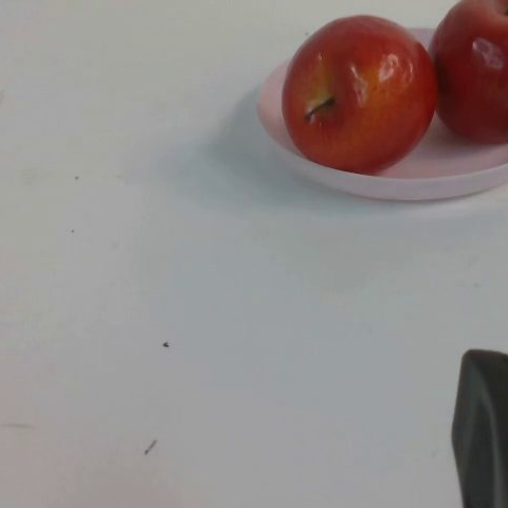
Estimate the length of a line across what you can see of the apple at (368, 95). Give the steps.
Actual size ~ 7.6 cm
Edges: (286, 75), (433, 112)
Size in pixels = sqrt((433 - 286)**2 + (112 - 75)**2) = 152 px
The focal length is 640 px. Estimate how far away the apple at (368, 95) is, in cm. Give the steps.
Distance from the camera = focal length * actual size / size in pixels = 640 * 7.6 / 152 = 32.0 cm
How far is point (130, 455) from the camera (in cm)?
24.8
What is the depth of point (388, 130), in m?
0.312
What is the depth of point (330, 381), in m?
0.264
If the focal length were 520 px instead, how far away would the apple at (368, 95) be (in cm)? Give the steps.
Distance from the camera = focal length * actual size / size in pixels = 520 * 7.6 / 152 = 26.0 cm
